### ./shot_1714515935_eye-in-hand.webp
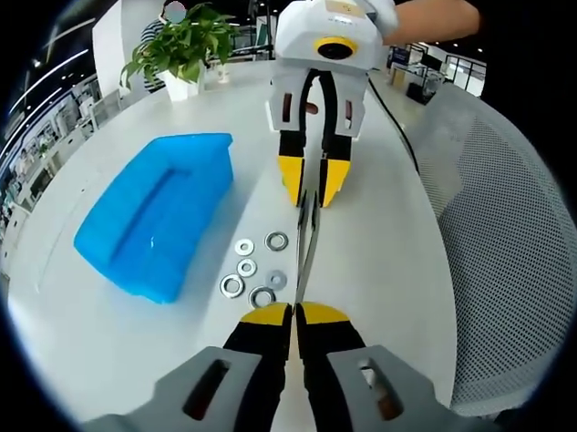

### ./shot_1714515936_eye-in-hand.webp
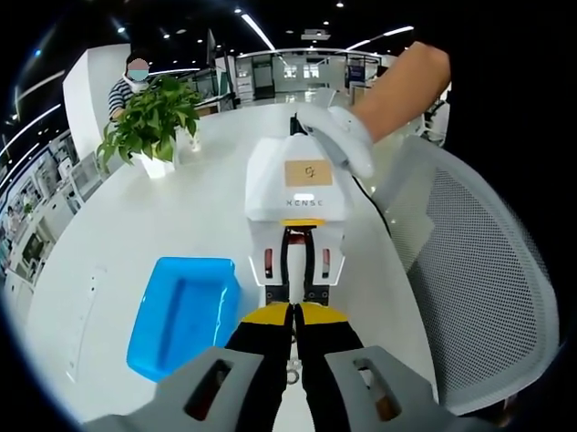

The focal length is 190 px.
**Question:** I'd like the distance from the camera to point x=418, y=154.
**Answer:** 10.8 inches.

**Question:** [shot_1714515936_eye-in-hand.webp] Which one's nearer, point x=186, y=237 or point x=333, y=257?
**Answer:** Point x=333, y=257.

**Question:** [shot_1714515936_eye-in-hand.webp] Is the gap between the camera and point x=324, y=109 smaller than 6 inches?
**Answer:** Yes.

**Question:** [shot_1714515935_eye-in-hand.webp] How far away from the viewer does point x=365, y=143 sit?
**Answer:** 10.6 inches.

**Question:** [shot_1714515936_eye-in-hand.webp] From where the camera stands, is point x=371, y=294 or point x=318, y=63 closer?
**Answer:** Point x=371, y=294.

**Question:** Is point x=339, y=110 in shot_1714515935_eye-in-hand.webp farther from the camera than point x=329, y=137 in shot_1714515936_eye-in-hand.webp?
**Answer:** Yes.

